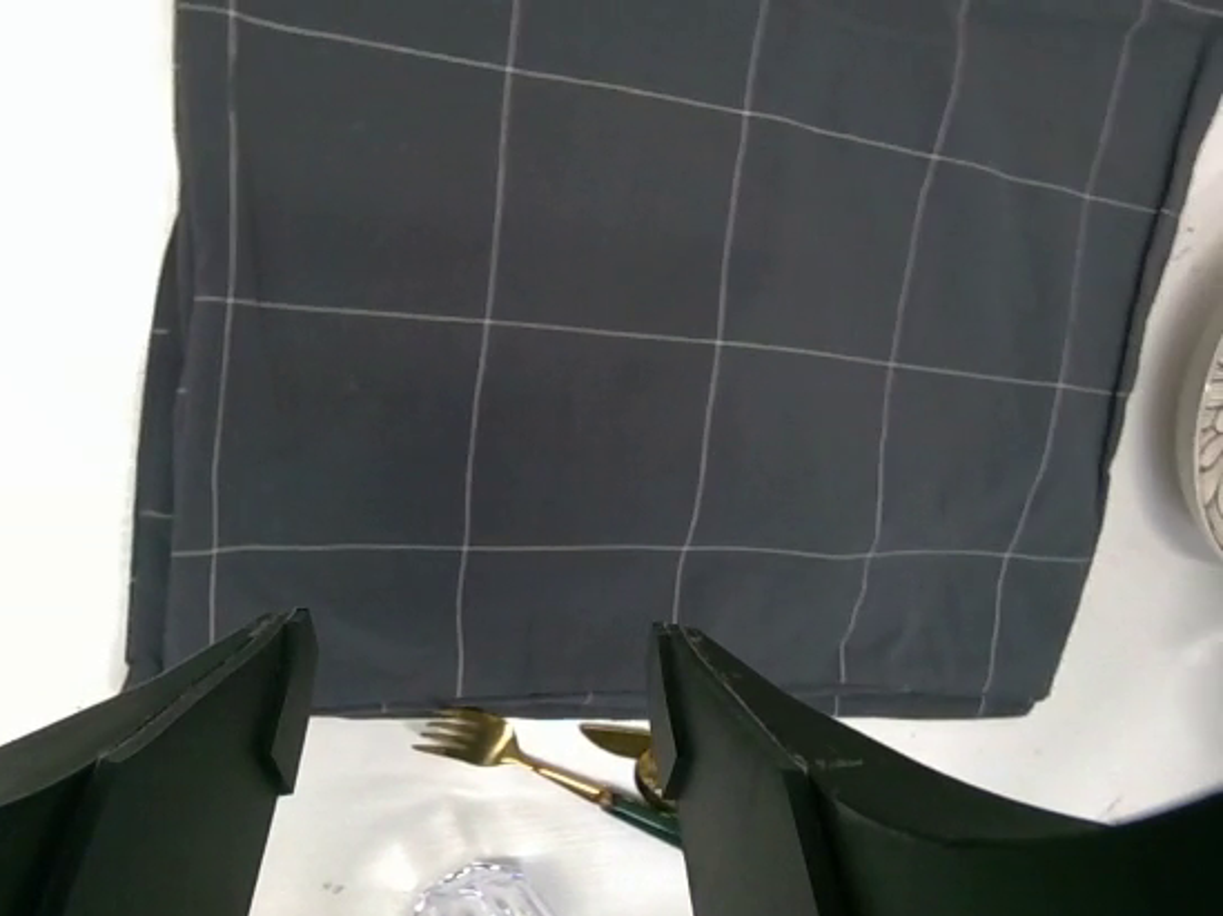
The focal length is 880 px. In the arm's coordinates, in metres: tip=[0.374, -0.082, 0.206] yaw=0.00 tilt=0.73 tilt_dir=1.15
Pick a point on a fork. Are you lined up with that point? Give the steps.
Fork: pixel (462, 734)
Where the gripper would land if lowered straight down: (320, 476)
Gap right in the image ≈ 0.056 m
Gap up in the image ≈ -0.116 m
Image right, in the arm's axes = (cos(yaw), sin(yaw)) = (cos(0.00), sin(0.00)) = (1.000, 0.000)
Image up, in the arm's axes = (-sin(yaw), cos(yaw)) = (0.000, 1.000)
Move = gap right · image right + gap up · image up = 0.056 · (1.000, 0.000) + (-0.116) · (0.000, 1.000) = (0.056, -0.116) m
Target = tip + move = (0.374, -0.082) + (0.056, -0.116) = (0.430, -0.198) m
Distance to move = √(0.056² + (-0.116)²) = 0.129 m
Lined up (within 0.02 m)? 0.129 ≥ 0.02, so no
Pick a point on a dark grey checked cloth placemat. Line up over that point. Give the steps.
Dark grey checked cloth placemat: pixel (586, 322)
Where the gripper would land if lowered straight down: (320, 476)
Gap right in the image ≈ 0.104 m
Gap up in the image ≈ 0.056 m
Image right, in the arm's axes = (cos(yaw), sin(yaw)) = (cos(0.00), sin(0.00)) = (1.000, 0.000)
Image up, in the arm's axes = (-sin(yaw), cos(yaw)) = (0.000, 1.000)
Move = gap right · image right + gap up · image up = 0.104 · (1.000, 0.000) + 0.056 · (0.000, 1.000) = (0.104, 0.056) m
Target = tip + move = (0.374, -0.082) + (0.104, 0.056) = (0.478, -0.026) m
Distance to move = √(0.104² + 0.056²) = 0.118 m
Lined up to begin with (within 0.02 m)? 0.118 ≥ 0.02, so no
